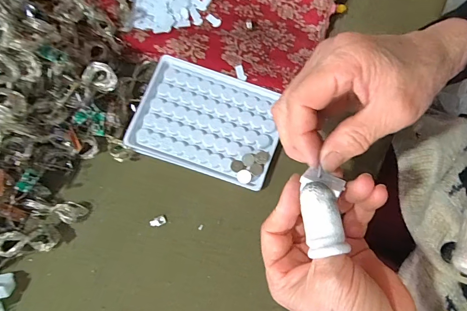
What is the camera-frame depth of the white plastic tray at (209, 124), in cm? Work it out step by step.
Edges: (141, 100), (277, 145)
Real span across the view ≈ 13.4 cm
Apparent span = sqrt((277 - 141)^2 + (145 - 100)^2) = 143 px
Focal length ≈ 330 px
Depth = focal length * real span / apparent span = 330 * 13.4 / 143 = 30.9 cm
